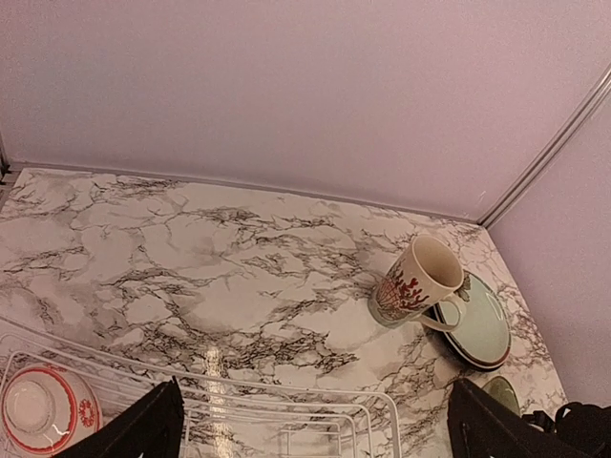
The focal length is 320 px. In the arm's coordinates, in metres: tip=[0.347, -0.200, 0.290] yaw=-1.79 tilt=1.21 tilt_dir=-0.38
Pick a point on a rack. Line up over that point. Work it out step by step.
Rack: at (236, 419)
Spot straight below the gripper: (214, 449)
Offset right in the image: about 0.021 m
Offset up in the image: about 0.039 m
Image right, in the arm's axes = (cos(yaw), sin(yaw)) = (cos(-1.79), sin(-1.79)) = (-0.217, -0.976)
Image up, in the arm's axes = (-sin(yaw), cos(yaw)) = (0.976, -0.217)
Move = offset right * image right + offset up * image up = 0.021 * (-0.217, -0.976) + 0.039 * (0.976, -0.217) = (0.034, -0.029) m
Target = tip + move = (0.347, -0.200) + (0.034, -0.029) = (0.381, -0.229) m
Length of the move = sqrt(0.034^2 + (-0.029)^2) = 0.045 m
Lined up before the move (within 0.02 m)? 0.045 >= 0.02, so no
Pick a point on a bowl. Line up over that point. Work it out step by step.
Bowl: at (58, 419)
Spot straight below the gripper: (214, 449)
Offset right in the image: about -0.150 m
Offset up in the image: about -0.013 m, ignoring height (the point only appears above the landing spot because of the viewpoint)
Image right, in the arm's axes = (cos(yaw), sin(yaw)) = (cos(-1.79), sin(-1.79)) = (-0.217, -0.976)
Image up, in the arm's axes = (-sin(yaw), cos(yaw)) = (0.976, -0.217)
Move = offset right * image right + offset up * image up = -0.150 * (-0.217, -0.976) + (-0.013) * (0.976, -0.217) = (0.020, 0.149) m
Target = tip + move = (0.347, -0.200) + (0.020, 0.149) = (0.367, -0.051) m
Length of the move = sqrt(0.020^2 + 0.149^2) = 0.150 m
Lined up before the move (within 0.02 m)? 0.150 >= 0.02, so no
